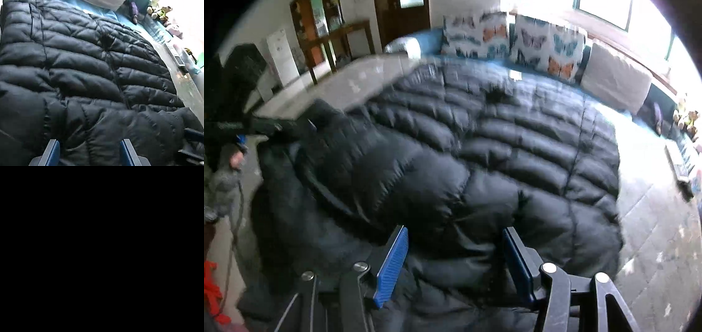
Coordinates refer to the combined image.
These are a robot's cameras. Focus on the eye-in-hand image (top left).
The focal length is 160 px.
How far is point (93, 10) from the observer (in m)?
1.637

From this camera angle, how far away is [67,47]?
289mm

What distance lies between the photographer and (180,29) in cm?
210.9

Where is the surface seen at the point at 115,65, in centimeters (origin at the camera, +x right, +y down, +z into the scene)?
(3.0, -3.9, 36.3)

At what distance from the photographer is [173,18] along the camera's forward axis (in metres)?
2.208

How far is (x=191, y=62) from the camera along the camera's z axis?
1.653m

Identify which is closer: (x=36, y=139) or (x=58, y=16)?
(x=36, y=139)

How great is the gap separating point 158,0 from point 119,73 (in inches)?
99.03

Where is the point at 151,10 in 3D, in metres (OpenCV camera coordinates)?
(0.756, -1.107, 2.223)

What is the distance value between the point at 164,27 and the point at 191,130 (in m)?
2.198

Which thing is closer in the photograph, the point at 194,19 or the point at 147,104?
the point at 147,104

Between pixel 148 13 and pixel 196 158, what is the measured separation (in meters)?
2.467

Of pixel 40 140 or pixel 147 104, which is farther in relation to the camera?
pixel 147 104

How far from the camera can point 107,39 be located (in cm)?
40.1

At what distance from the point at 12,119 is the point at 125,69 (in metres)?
0.274

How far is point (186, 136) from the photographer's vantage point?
0.775 feet

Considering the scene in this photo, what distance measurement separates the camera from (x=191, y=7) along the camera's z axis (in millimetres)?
1935
